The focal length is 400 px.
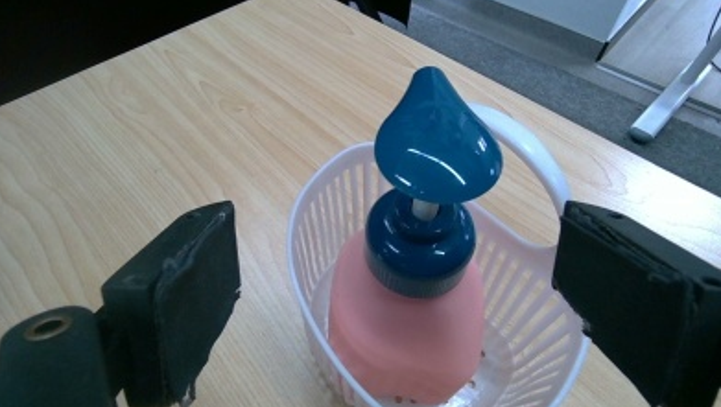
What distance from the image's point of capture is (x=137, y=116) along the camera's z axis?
0.36 m

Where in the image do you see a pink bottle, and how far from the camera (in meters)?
(404, 332), 0.147 meters

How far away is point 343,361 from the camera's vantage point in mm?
166

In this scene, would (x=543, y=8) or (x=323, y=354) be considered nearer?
(x=323, y=354)

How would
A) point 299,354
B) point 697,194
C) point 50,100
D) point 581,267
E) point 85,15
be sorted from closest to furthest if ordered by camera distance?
point 581,267, point 299,354, point 697,194, point 50,100, point 85,15

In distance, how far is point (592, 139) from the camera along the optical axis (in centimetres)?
34.4

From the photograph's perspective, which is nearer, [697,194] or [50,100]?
[697,194]

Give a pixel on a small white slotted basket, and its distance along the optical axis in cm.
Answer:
(531, 337), 19.7 cm

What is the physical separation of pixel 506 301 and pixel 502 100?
23.6cm

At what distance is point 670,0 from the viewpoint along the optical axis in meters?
1.62

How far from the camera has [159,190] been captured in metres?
0.31

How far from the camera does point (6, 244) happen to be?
28.6cm

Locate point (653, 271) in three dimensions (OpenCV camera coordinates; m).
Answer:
(0.050, 0.012, 0.068)

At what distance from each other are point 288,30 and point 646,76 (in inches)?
54.66

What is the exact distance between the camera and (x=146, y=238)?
287 mm

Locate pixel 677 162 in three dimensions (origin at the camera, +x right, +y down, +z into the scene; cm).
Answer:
(90.2, -11.6, 113.0)

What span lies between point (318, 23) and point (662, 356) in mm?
466

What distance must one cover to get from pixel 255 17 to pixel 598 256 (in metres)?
0.48

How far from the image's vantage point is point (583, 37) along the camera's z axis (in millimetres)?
1373
